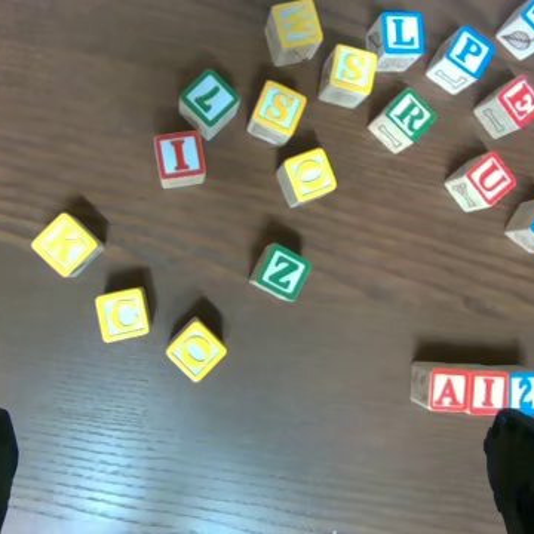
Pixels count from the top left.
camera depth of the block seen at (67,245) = 30.4 cm.
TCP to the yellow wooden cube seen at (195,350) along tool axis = 18.7 cm.
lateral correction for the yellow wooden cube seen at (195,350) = Left.
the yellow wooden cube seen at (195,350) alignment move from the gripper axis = 3.3 cm left, 11.5 cm down.
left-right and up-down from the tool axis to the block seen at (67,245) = 11.3 cm left, 4.9 cm down.
